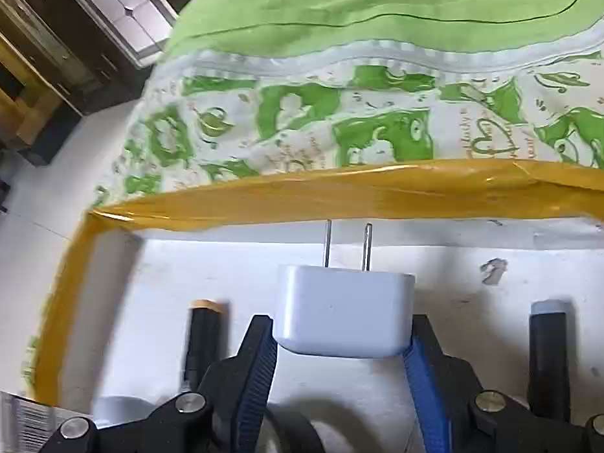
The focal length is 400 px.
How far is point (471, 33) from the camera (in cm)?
20.2
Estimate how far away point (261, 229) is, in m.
0.190
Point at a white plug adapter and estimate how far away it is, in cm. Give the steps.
Pixel: (350, 313)
Endpoints: (279, 285), (412, 294)
Apparent size = √((412 − 279)² + (294 − 285)²) = 133 px
True size ≈ 3.6 cm
Distance from the camera = focal length × true size / apparent size = 400 × 3.6 / 133 = 10.8 cm
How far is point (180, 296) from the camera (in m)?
0.213
